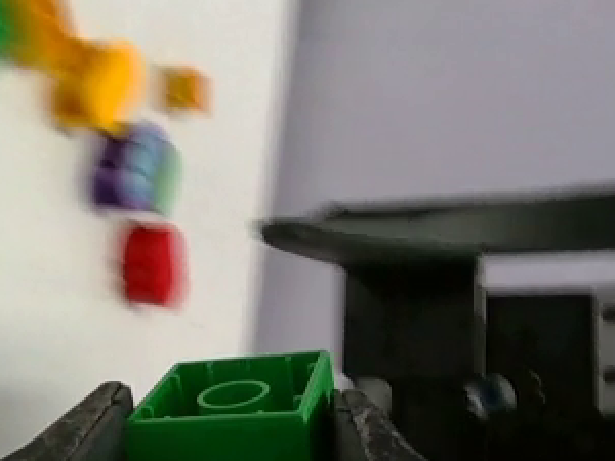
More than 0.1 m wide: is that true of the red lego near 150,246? No.
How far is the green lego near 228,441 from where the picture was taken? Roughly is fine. 0.13 m.
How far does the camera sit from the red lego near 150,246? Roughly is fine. 0.56 m.
